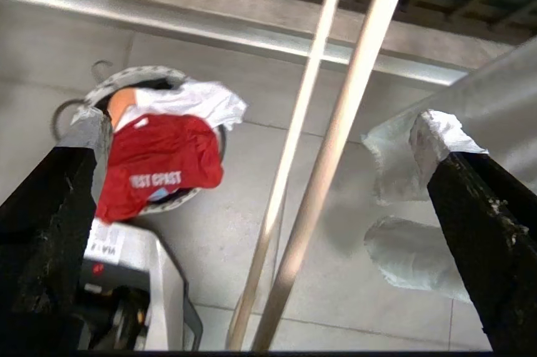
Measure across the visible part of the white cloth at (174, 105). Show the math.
Real size ≈ 28.8 cm
Endpoints: (130, 106), (246, 104)
Size in pixels = √((246 - 130)² + (106 - 104)²) = 116 px
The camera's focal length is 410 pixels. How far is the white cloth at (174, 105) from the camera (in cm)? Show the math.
Distance = focal length · real size / size in pixels = 410 · 28.8 / 116 = 101.8 cm
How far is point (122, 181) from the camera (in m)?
0.942
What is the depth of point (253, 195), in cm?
130.6
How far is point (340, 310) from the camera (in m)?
1.289
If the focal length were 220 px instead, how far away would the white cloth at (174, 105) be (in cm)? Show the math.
Distance = focal length · real size / size in pixels = 220 · 28.8 / 116 = 54.6 cm
